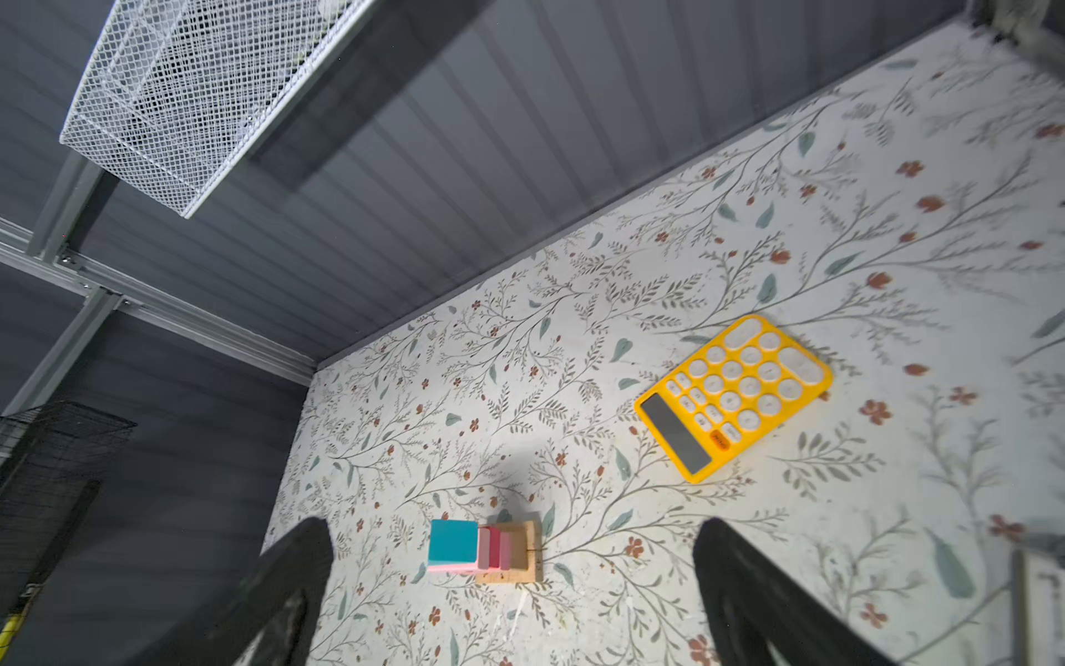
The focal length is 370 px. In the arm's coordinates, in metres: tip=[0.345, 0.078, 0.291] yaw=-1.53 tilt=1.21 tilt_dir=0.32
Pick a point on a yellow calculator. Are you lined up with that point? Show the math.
Yellow calculator: pixel (752, 378)
Spot straight below the gripper: (728, 594)
Error right in the image ≈ 0.069 m
Error up in the image ≈ 0.140 m
Image right, in the arm's axes = (cos(yaw), sin(yaw)) = (cos(-1.53), sin(-1.53)) = (0.041, -0.999)
Image up, in the arm's axes = (-sin(yaw), cos(yaw)) = (0.999, 0.041)
Move = error right × image right + error up × image up = 0.069 × (0.041, -0.999) + 0.140 × (0.999, 0.041) = (0.143, -0.063) m
Goal = tip + move = (0.345, 0.078) + (0.143, -0.063) = (0.488, 0.015) m
Distance to move = √(0.143² + (-0.063)²) = 0.156 m
Lined up (within 0.02 m)? 0.156 ≥ 0.02, so no
